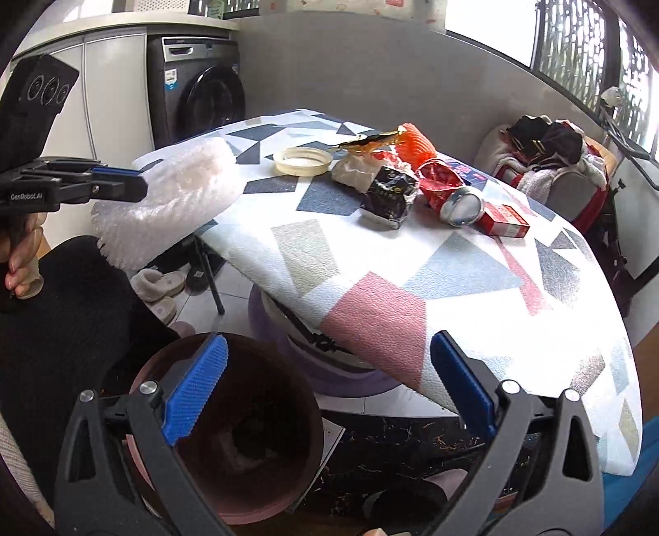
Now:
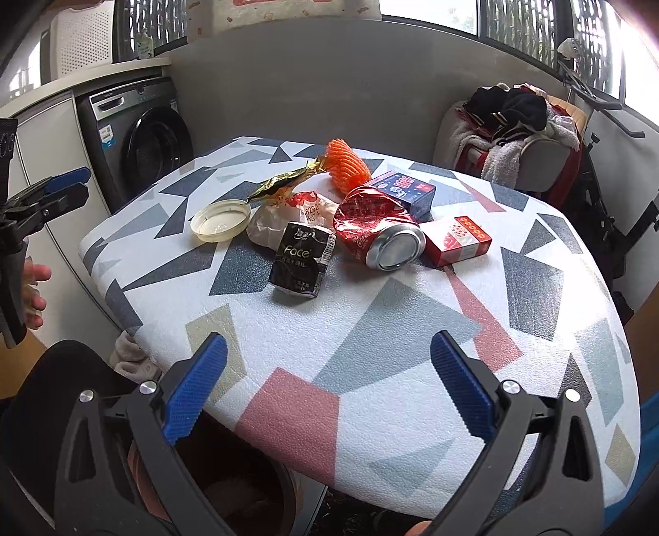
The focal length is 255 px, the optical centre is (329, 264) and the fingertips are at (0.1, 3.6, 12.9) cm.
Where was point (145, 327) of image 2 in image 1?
[220, 227]
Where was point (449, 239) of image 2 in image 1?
[500, 215]
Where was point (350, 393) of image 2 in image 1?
[434, 301]
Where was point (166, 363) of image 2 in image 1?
[245, 258]
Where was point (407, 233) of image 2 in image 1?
[474, 195]
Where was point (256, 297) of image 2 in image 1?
[344, 219]
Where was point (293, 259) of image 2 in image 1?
[386, 192]
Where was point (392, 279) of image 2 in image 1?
[456, 233]
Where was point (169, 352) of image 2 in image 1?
[251, 249]
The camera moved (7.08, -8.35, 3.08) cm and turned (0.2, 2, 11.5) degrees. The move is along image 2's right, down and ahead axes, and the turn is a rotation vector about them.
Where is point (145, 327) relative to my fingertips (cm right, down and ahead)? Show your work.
Match in image 1: (220, 227)
Lens distortion: too large to triangulate
Depth ≈ 21.9 cm
Right of the camera ≈ -20.3 cm
Down from the camera ≈ 6.9 cm
From the fingertips = (right, down, depth) - fingertips = (-20.3, 6.9, 21.9) - (0.1, 3.6, 12.9) = (-20.4, 3.3, 9.0) cm
Between the fingers? no
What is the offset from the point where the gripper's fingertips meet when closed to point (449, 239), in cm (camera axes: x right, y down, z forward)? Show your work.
Match in image 1: (500, 215)
Lens distortion: too large to triangulate
Depth ≈ 27.4 cm
Right of the camera ≈ 14.1 cm
Down from the camera ≈ -3.0 cm
From the fingertips = (right, down, depth) - fingertips = (14.1, -3.0, 27.4) - (0.1, 3.6, 12.9) = (14.0, -6.6, 14.5) cm
Between the fingers? no
